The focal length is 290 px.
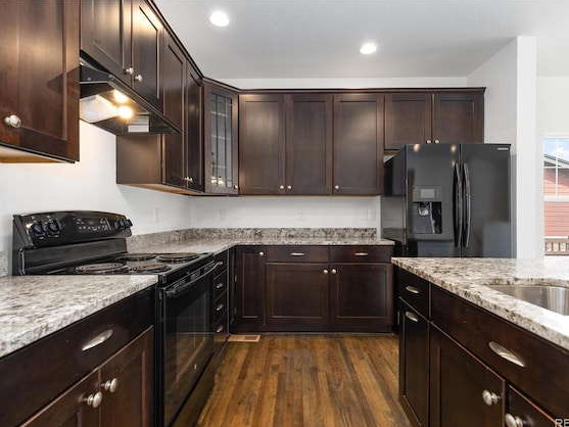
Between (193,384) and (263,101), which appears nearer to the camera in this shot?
(193,384)

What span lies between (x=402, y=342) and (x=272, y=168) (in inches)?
82.4

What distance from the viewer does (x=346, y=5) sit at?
85.0 inches

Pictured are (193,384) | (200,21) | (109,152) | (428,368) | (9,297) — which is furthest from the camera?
(200,21)

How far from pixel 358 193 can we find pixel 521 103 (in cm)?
163

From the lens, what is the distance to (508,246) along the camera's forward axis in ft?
8.10

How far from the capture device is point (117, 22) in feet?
4.74

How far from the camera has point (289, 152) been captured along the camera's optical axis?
10.2 feet

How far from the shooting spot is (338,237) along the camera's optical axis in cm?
338

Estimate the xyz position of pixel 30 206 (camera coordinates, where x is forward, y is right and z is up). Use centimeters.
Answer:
(141, -119, 3)

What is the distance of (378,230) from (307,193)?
3.22ft

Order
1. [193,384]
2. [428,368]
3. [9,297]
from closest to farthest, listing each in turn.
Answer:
[9,297]
[428,368]
[193,384]

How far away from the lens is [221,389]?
199 centimetres

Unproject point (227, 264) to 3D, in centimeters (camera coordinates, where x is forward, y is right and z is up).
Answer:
(262, -51, -45)

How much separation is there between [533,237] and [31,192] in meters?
3.60

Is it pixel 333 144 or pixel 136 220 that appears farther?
pixel 333 144

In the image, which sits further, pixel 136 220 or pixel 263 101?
pixel 263 101

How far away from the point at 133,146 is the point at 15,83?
3.83ft

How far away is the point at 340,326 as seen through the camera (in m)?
2.83

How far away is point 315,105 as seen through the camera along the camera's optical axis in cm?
308

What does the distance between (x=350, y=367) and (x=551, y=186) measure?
10.5ft

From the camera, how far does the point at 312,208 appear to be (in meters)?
3.44

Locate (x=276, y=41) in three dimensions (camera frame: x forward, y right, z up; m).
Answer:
(2.63, -0.07, 1.55)
